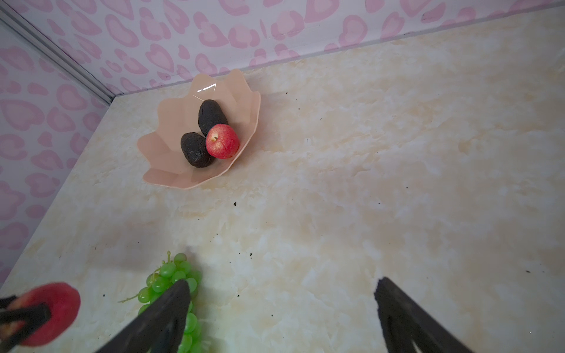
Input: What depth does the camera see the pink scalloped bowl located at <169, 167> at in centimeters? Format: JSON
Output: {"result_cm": 37.5}
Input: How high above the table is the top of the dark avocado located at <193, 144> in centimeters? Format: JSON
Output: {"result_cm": 5.7}
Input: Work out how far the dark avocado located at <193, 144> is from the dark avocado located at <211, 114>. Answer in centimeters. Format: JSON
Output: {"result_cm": 6.6}
